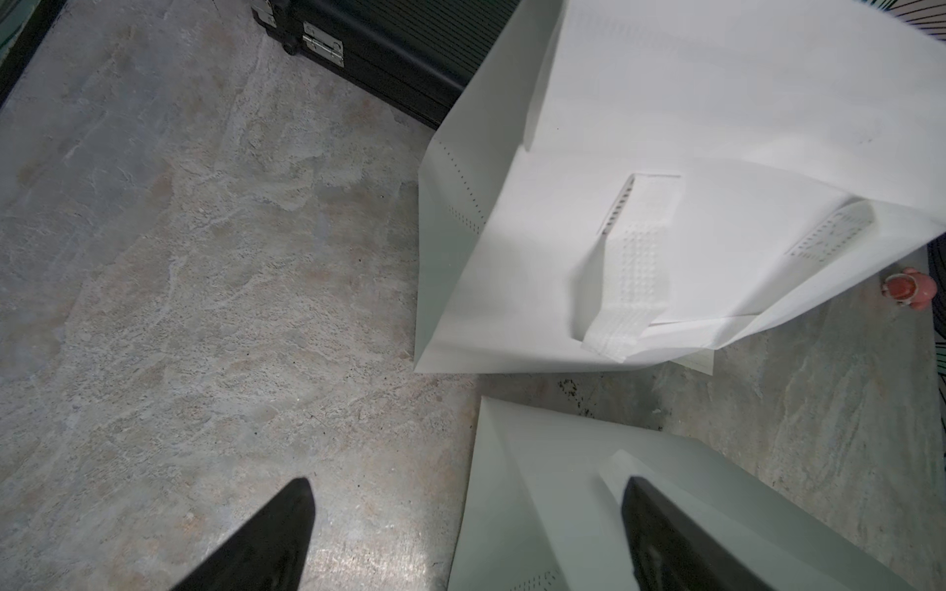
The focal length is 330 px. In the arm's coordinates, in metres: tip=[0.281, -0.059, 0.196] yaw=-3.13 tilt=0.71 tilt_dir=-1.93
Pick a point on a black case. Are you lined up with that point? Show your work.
Black case: pixel (409, 48)
Spot straight below the gripper: (399, 409)
Error right in the image ≈ -0.008 m (measured in the arm's xy plane; from this camera angle, the point appears right of the landing spot)
Error up in the image ≈ 0.263 m
Image right, in the arm's axes = (cos(yaw), sin(yaw)) = (cos(-3.13), sin(-3.13)) = (-1.000, -0.012)
Image up, in the arm's axes = (-sin(yaw), cos(yaw)) = (0.012, -1.000)
Move = error right × image right + error up × image up = -0.008 × (-1.000, -0.012) + 0.263 × (0.012, -1.000) = (0.011, -0.263) m
New position = tip + move = (0.281, -0.059) + (0.011, -0.263) = (0.292, -0.322) m
Distance to move = √(0.011² + (-0.263)²) = 0.263 m
Lined up (within 0.02 m)? 0.263 ≥ 0.02, so no
